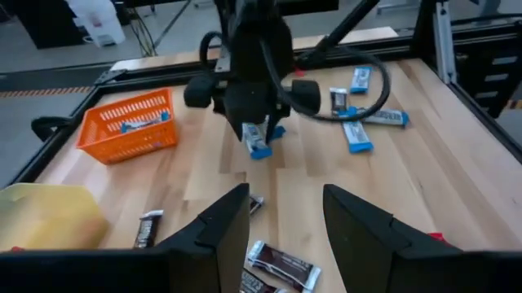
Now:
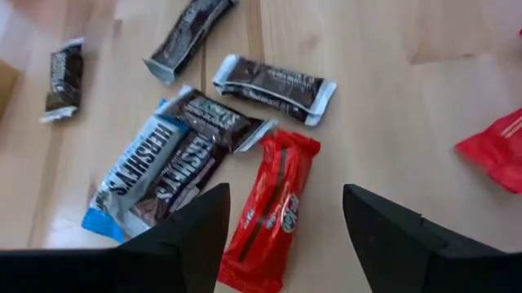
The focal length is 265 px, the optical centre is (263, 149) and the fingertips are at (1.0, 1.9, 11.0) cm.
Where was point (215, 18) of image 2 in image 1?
[251, 214]
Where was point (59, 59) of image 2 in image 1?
[147, 224]
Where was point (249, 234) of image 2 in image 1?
out of view
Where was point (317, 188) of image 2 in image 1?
out of view
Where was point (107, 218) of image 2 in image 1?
out of view
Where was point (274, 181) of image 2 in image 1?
out of view
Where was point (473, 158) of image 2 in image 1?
out of view
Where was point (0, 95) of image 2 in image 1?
[96, 241]
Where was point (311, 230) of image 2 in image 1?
out of view
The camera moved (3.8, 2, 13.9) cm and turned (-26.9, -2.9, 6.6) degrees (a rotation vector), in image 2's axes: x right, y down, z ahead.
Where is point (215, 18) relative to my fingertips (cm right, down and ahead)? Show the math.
In image 1: (251, 214)
Lens distortion: small
Without the rotation = (251, 214) rotated by (26.9, 2.9, -6.6) degrees = (265, 88)
Disparity in y = 88 - 18 = 70 px
Pixels from centre = 88 - 149 = -61 px
Depth = (focal length * move down - pixels from centre * move ahead) / disparity = (265 * 2 - (-61) * 13.9) / 70 = (530 - (-847.9)) / 70 = 1377.9 / 70 = 19.7 cm
Right of the camera = (x - centre x) * depth / focal length = (215 - 263) * 19.7 / 265 = -3.6 cm
Down from the camera = (y - centre y) * depth / focal length = (18 - 149) * 19.7 / 265 = -9.7 cm
Offset = (right, down, depth) - fingertips = (-3.6, -9.7, 19.7) - (1.0, 1.9, 11.0) = (-4.6, -11.6, 8.7) cm
Between the fingers? no
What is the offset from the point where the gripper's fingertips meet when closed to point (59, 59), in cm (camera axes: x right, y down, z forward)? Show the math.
In image 1: (147, 224)
Lens distortion: small
Without the rotation = (147, 224) rotated by (26.9, 2.9, -6.6) degrees = (168, 109)
Disparity in x = 168 - 59 = 109 px
Pixels from centre = 168 - 263 = -95 px
Depth = (focal length * move right - pixels from centre * move ahead) / disparity = (265 * 3.8 - (-95) * 13.9) / 109 = (1007 - (-1320.5)) / 109 = 2327.5 / 109 = 21.4 cm
Right of the camera: about -16.7 cm
Down from the camera: about -7.4 cm
Offset = (right, down, depth) - fingertips = (-16.7, -7.4, 21.4) - (1.0, 1.9, 11.0) = (-17.7, -9.3, 10.4) cm
Between the fingers? no
